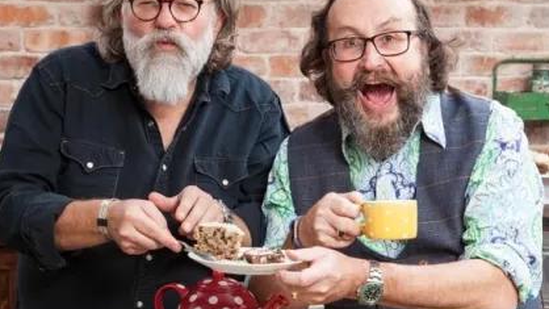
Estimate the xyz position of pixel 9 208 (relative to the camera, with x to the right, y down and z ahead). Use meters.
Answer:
(-0.57, 0.12, 2.48)

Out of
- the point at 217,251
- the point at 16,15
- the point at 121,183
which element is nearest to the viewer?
the point at 217,251

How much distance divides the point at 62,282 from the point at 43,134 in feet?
1.07

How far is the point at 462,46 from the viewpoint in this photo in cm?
482

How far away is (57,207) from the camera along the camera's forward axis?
2.40 metres

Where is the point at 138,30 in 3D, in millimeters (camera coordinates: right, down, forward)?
(-299, -272, 2546)

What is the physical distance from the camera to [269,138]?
270 centimetres

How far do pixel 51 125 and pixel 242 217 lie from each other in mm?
470

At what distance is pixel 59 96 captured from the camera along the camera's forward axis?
8.51ft

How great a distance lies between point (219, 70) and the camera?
272 centimetres

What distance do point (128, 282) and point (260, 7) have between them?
2.26 m

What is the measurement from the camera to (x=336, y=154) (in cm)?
253

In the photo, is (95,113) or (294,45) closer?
(95,113)

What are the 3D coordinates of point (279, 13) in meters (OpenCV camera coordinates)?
(0.02, -0.56, 4.64)

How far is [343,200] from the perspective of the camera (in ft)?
7.44

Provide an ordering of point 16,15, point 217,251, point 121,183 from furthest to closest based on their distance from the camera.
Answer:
point 16,15 → point 121,183 → point 217,251

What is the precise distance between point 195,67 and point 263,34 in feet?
6.79

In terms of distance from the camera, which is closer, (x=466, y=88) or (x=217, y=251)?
(x=217, y=251)

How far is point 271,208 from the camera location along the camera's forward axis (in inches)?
101

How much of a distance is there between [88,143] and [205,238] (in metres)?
0.48

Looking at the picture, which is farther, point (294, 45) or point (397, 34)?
point (294, 45)

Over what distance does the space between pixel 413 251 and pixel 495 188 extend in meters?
0.21

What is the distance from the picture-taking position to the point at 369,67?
2417mm
